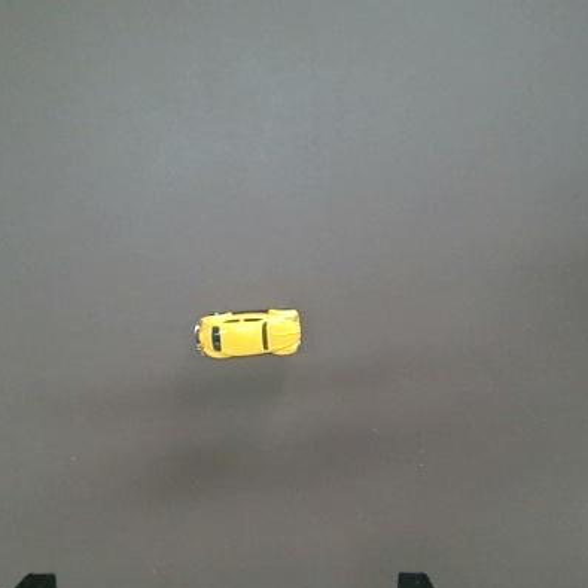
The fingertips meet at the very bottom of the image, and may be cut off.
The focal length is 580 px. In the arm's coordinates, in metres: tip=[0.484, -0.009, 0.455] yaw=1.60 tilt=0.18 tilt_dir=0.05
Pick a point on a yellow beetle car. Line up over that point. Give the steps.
Yellow beetle car: at (249, 334)
Going straight down, the gripper lands at: (253, 308)
Error right in the image ≈ -0.004 m
Error up in the image ≈ -0.020 m
Image right, in the arm's axes = (cos(yaw), sin(yaw)) = (cos(1.60), sin(1.60)) = (-0.029, 1.000)
Image up, in the arm's axes = (-sin(yaw), cos(yaw)) = (-1.000, -0.029)
Move = error right × image right + error up × image up = -0.004 × (-0.029, 1.000) + (-0.020) × (-1.000, -0.029) = (0.020, -0.003) m
New position = tip + move = (0.484, -0.009) + (0.020, -0.003) = (0.504, -0.012) m
Length of the move = √(0.020² + (-0.003)²) = 0.02022 m
Lined up before moving (within 0.02 m)? 0.02022 ≥ 0.02, so no
